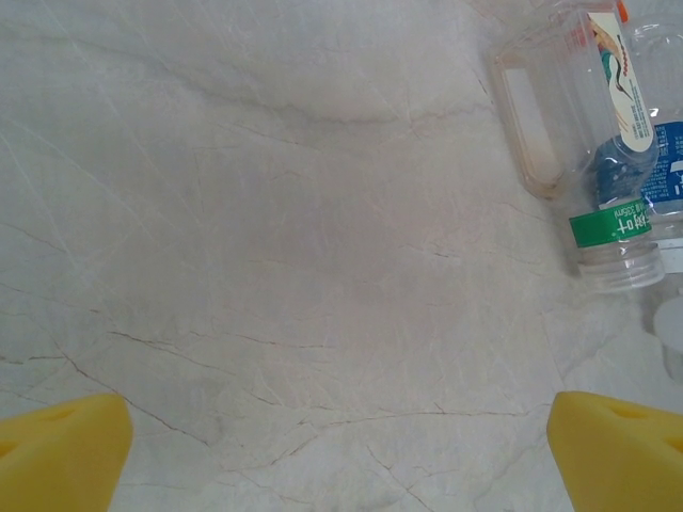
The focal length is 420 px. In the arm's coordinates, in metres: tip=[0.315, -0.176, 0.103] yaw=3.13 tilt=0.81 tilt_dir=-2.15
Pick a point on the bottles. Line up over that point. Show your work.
Bottles: at (612, 226)
Where the gripper would land: (233, 384)
Error right in the picture ≈ 0.191 m
Error up in the picture ≈ 0.076 m
Picture right, in the arm's axes = (cos(yaw), sin(yaw)) = (cos(3.13), sin(3.13)) = (-1.000, 0.012)
Picture up, in the arm's axes = (-sin(yaw), cos(yaw)) = (-0.012, -1.000)
Move = error right × picture right + error up × picture up = 0.191 × (-1.000, 0.012) + 0.076 × (-0.012, -1.000) = (-0.192, -0.074) m
New position = tip + move = (0.315, -0.176) + (-0.192, -0.074) = (0.123, -0.250) m
Distance to move = √((-0.192)² + (-0.074)²) = 0.206 m
Lined up before the move (within 0.02 m)? 0.206 ≥ 0.02, so no
